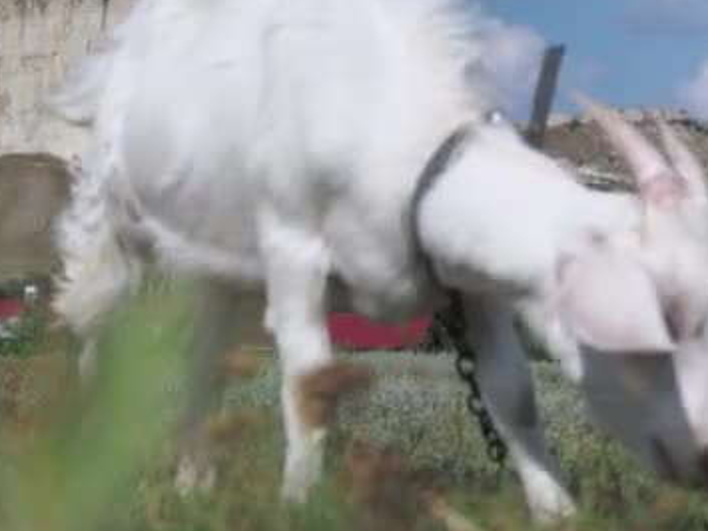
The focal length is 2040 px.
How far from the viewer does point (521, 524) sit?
12.6ft

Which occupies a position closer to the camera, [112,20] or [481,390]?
[481,390]

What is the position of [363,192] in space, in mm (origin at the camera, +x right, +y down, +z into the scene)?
(26, -187, 5239)

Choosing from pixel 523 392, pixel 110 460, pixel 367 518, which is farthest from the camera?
pixel 523 392

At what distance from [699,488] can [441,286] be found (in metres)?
1.21

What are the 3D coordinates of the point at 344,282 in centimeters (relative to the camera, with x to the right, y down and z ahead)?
(-3, 5, 550)

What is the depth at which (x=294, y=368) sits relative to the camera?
17.7 ft

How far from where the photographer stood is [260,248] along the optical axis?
5.75 m

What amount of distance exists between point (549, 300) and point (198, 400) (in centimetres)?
200

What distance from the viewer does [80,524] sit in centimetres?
206

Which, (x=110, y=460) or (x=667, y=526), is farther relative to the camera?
(x=667, y=526)

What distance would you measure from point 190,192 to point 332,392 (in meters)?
2.97

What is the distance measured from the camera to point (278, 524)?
3.42 metres

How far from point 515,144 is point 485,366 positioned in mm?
637

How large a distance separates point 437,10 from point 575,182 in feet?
3.91

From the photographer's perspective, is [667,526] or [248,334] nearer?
[667,526]

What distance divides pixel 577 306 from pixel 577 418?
7.87m

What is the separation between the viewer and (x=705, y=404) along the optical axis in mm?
4134

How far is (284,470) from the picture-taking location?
4.94m

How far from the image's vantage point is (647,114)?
16.6 ft

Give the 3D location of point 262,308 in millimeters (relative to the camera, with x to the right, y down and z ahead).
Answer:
(-292, 137, 6486)

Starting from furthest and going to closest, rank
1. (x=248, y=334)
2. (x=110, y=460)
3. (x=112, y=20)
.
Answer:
(x=112, y=20)
(x=248, y=334)
(x=110, y=460)

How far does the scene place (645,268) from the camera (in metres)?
4.00
